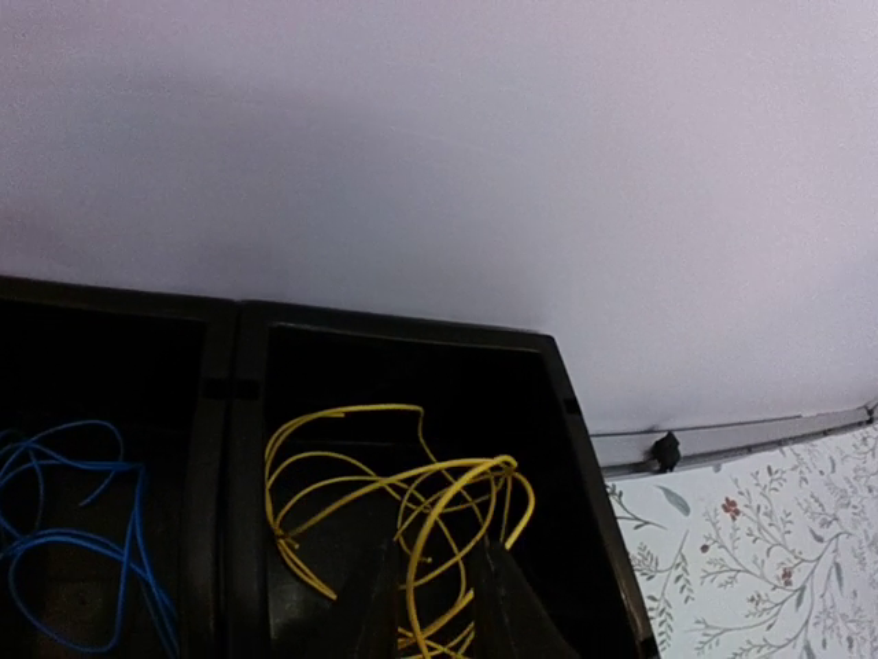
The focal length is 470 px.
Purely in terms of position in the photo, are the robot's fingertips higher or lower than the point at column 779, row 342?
In the photo, the robot's fingertips appear lower than the point at column 779, row 342.
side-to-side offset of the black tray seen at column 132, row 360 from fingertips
Roughly 0.109m to the left.
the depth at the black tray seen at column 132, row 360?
About 0.143m from the camera.
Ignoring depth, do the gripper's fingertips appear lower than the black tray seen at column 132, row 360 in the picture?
Yes.
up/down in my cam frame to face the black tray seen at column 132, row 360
Move up in the image.
